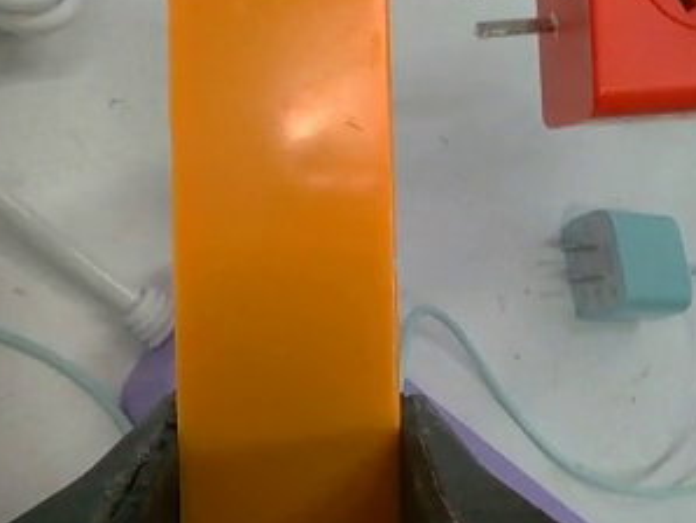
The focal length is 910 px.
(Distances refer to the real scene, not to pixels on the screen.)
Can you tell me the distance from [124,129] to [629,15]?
0.159m

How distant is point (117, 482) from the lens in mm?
103

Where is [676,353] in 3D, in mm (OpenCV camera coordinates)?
(144, 40, 399)

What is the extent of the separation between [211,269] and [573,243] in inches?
10.70

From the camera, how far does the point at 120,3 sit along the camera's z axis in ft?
0.927

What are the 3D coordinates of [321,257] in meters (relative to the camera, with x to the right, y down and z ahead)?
(-0.004, 0.000, 0.123)

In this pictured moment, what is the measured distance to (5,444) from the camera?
228mm

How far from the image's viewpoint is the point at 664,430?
38.0 cm

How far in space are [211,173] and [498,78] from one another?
0.911ft

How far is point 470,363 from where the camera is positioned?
32.7cm

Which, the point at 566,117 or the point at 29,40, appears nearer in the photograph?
the point at 566,117

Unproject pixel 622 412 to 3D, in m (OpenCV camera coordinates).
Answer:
(0.111, 0.061, 0.367)

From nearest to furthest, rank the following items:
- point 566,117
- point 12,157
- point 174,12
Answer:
point 174,12 < point 566,117 < point 12,157

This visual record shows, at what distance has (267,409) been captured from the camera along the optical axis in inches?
4.83

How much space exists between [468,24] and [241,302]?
282mm

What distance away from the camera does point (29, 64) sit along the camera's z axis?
260 millimetres

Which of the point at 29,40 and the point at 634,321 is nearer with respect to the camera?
the point at 29,40

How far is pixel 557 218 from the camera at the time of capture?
37.6 cm

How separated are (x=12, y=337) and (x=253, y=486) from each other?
135 mm

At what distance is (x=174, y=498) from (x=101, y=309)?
0.146 metres

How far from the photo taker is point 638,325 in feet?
1.274

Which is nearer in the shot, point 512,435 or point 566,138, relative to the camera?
point 512,435

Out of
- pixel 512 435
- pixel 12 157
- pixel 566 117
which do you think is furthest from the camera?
pixel 512 435
